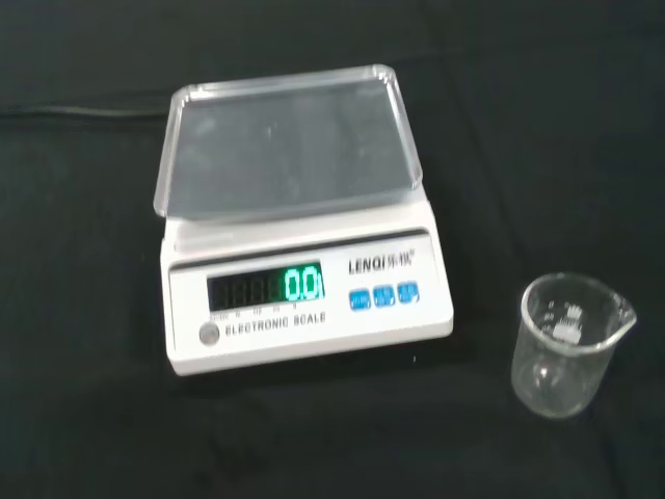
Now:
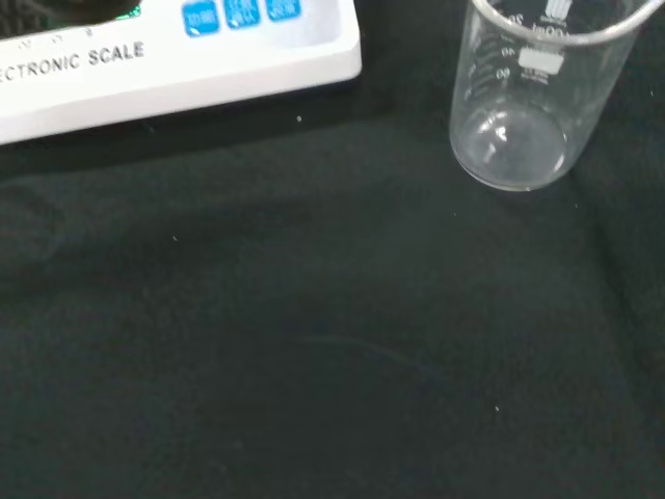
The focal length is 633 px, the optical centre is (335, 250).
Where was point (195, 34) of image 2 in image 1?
[356, 309]
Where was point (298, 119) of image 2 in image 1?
[414, 358]
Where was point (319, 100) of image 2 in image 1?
[427, 347]
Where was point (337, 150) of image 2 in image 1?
[439, 382]
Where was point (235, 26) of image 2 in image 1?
[379, 305]
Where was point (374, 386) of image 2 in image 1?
out of view
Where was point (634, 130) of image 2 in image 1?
[629, 381]
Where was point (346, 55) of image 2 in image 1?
[444, 324]
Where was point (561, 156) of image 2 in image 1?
[581, 400]
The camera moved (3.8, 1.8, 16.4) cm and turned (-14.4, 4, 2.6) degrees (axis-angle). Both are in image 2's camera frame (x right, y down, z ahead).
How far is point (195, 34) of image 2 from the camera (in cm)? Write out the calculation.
In image 1: (356, 309)
Lens distortion: small
With the camera's turn undone = (356, 309) rotated by (14.4, -4, -2.6) degrees = (311, 149)
Disparity in x = 311 − 195 = 116 px
Pixels from centre = 311 − 335 = -24 px
Depth = (focal length × move right − pixels from centre × move ahead) / disparity = (633 × 3.8 − (-24) × 16.4) / 116 = (2405.4 − (-393.6)) / 116 = 2799 / 116 = 24.1 cm
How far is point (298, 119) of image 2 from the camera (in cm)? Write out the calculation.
In image 1: (414, 358)
Lens distortion: small
With the camera's turn undone = (414, 358) rotated by (14.4, -4, -2.6) degrees = (370, 195)
Disparity in y = 195 − 119 = 76 px
Pixels from centre = 195 − 250 = -55 px
Depth = (focal length × move down − pixels from centre × move ahead) / disparity = (633 × 1.8 − (-55) × 16.4) / 76 = (1139.4 − (-902)) / 76 = 2041.4 / 76 = 26.9 cm
